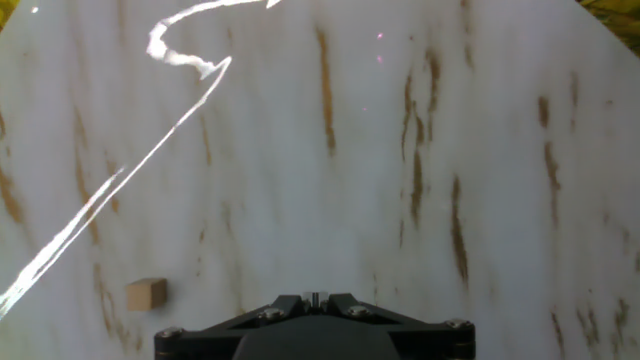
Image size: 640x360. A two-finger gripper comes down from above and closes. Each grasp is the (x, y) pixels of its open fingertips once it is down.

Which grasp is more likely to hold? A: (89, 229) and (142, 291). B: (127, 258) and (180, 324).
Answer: B

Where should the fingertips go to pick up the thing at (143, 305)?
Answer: [[114, 287], [190, 295]]

